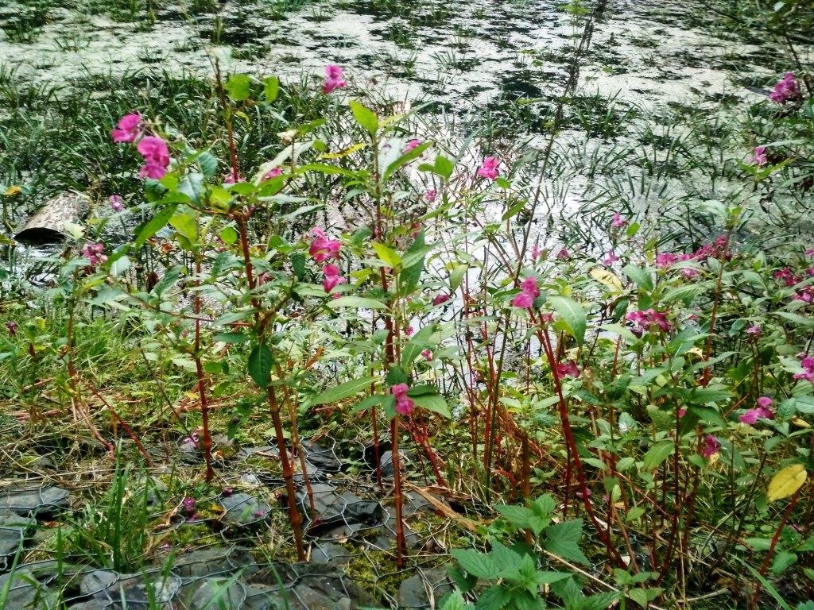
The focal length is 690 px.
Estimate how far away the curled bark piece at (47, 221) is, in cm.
271.5
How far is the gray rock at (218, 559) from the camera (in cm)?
121.5
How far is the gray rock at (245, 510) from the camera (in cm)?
140.7
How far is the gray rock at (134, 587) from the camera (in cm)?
109.6
